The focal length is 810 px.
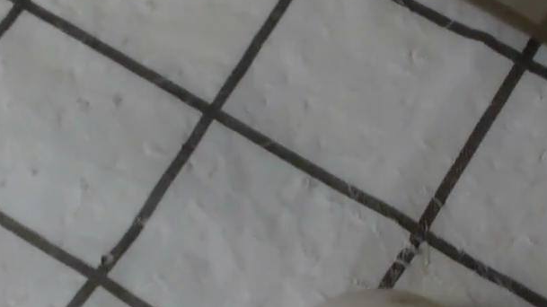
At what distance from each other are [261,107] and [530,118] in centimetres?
5.3

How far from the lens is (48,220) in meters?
0.162

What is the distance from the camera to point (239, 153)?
161mm

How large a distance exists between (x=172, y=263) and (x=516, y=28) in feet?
0.267

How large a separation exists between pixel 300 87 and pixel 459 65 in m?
0.032

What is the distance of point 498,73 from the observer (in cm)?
16.1

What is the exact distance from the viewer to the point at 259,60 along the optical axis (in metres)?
0.165

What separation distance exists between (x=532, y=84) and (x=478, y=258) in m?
0.036

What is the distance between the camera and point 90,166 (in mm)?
164

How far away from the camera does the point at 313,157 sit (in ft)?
0.522

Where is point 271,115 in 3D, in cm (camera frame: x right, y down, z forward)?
(0.0, -0.8, 16.2)

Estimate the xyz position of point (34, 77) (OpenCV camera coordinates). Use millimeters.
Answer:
(-48, -15, 170)

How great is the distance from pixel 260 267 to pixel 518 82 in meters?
0.063

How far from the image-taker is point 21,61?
0.171m

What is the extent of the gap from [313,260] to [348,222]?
1.0cm

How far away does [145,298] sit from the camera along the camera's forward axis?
15.6 cm

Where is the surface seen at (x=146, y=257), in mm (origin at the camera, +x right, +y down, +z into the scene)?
(-24, 20, 158)

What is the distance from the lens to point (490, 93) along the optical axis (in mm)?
160
